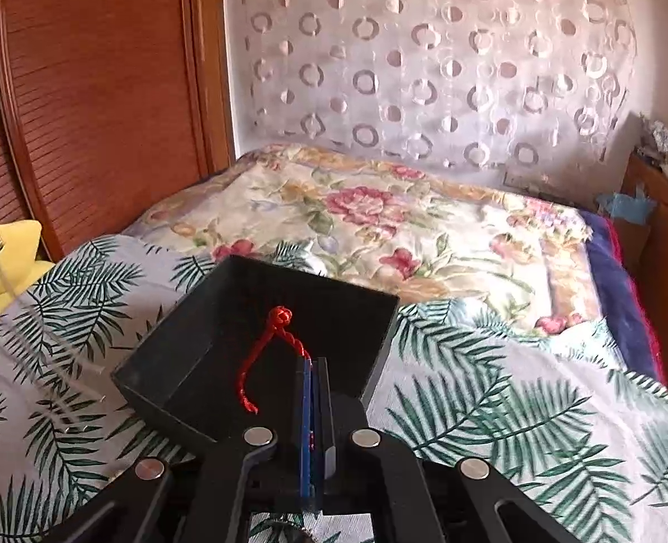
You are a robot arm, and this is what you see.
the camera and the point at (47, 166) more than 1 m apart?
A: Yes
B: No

B: No

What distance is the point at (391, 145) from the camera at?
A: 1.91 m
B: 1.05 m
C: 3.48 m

A: 1.91 m

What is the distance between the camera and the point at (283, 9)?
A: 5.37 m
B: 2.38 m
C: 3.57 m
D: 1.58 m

D: 1.58 m

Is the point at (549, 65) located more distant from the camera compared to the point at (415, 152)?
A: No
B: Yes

A: No

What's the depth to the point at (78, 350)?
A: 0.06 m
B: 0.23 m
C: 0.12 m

B: 0.23 m

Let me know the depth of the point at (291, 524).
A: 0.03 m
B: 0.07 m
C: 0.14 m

C: 0.14 m

